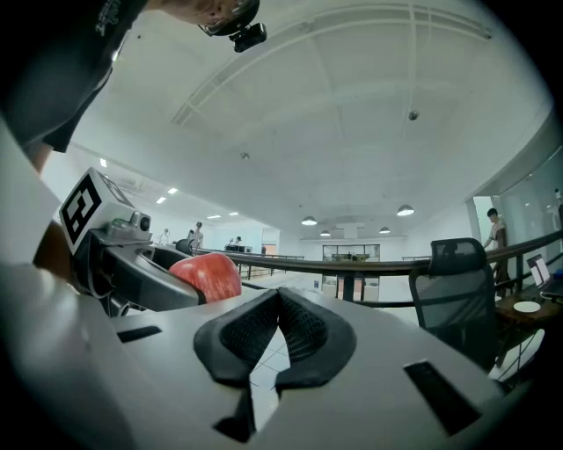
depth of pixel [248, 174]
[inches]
138.1 inches.

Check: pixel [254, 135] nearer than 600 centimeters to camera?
Yes.

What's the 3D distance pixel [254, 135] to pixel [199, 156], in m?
1.334 meters.

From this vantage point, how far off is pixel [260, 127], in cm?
229.9 centimeters.

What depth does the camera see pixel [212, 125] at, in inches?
84.5 inches.

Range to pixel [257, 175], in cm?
367.5 centimeters.

